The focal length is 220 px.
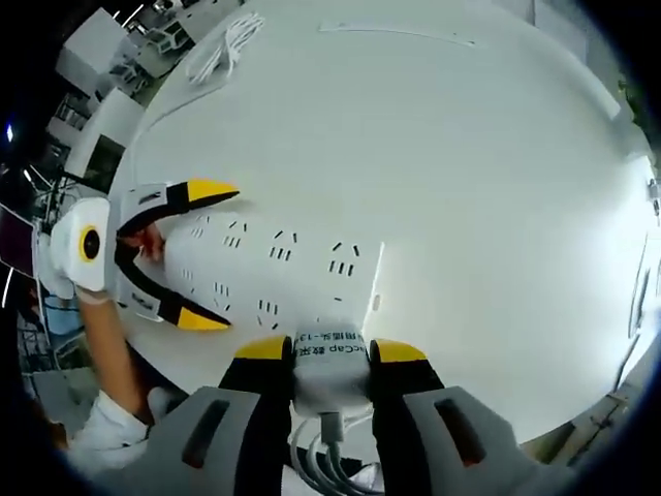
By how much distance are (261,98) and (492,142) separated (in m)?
0.275

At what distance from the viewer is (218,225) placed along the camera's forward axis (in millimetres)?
169

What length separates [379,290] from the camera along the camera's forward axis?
0.166 m

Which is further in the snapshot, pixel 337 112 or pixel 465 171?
pixel 337 112

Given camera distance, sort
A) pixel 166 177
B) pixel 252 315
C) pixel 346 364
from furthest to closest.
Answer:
pixel 166 177 > pixel 252 315 > pixel 346 364

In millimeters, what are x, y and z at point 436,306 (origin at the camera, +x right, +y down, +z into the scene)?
(84, 49, 156)

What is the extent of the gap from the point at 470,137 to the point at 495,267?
129 millimetres

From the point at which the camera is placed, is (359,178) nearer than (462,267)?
No

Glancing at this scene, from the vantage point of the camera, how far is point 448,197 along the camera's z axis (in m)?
0.166

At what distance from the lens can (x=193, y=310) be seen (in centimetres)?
15.7

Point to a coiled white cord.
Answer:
[222, 47]

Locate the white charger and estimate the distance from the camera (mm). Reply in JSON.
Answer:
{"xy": [331, 362], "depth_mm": 83}

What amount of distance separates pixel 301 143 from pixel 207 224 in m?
0.119

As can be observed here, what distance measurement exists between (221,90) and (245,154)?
0.169 meters

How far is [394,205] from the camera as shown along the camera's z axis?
174 millimetres

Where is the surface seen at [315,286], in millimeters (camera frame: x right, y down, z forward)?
(-10, 27, 142)

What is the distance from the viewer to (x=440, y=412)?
0.163ft

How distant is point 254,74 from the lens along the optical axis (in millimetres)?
239

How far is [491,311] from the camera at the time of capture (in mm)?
144
